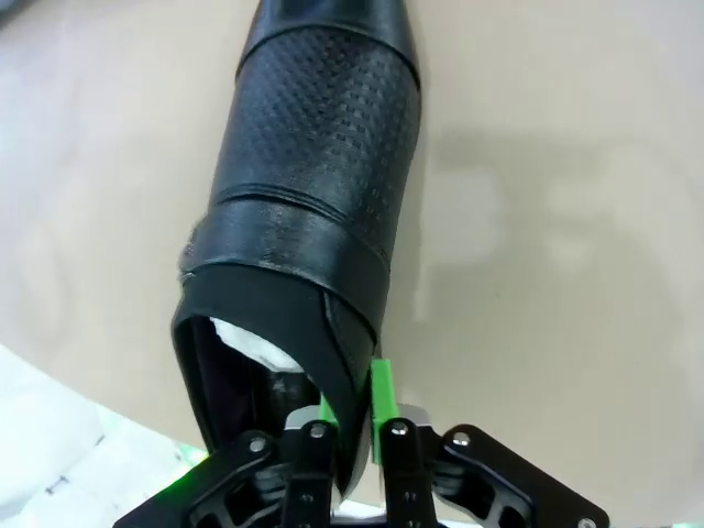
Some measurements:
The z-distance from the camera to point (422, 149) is 18 centimetres.
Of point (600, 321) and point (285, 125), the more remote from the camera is point (600, 321).
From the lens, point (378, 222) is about 13 centimetres away.
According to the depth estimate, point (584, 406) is 18 centimetres from the camera.
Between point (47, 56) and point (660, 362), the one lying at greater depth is point (47, 56).
